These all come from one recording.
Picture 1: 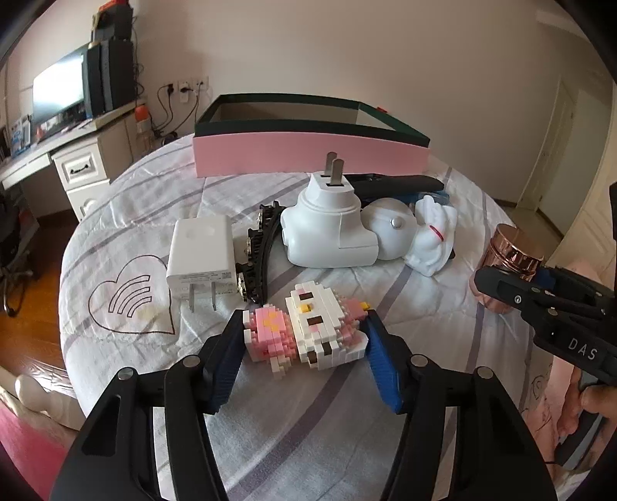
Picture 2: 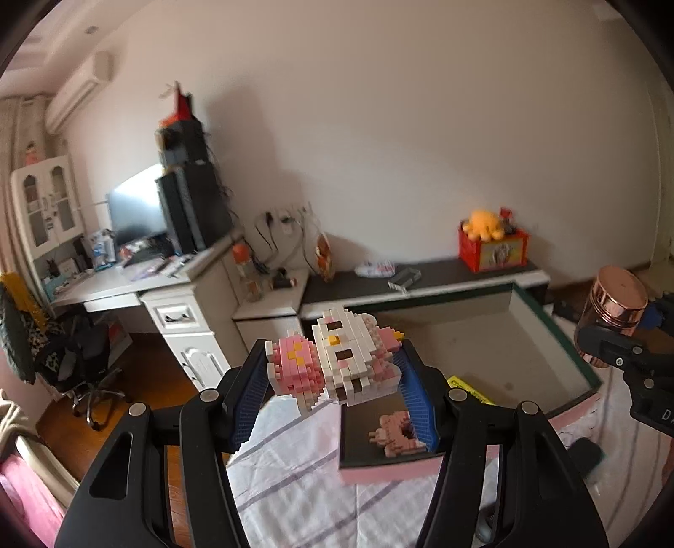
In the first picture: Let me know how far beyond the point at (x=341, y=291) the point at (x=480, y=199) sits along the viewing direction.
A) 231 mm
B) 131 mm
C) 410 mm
B)
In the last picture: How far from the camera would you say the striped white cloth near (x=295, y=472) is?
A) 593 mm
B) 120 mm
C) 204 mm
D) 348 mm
C)
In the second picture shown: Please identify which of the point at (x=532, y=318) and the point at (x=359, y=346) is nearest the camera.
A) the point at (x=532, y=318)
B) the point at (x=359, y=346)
B)
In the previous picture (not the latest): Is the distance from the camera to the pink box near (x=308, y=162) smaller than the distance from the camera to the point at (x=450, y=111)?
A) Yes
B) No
A)
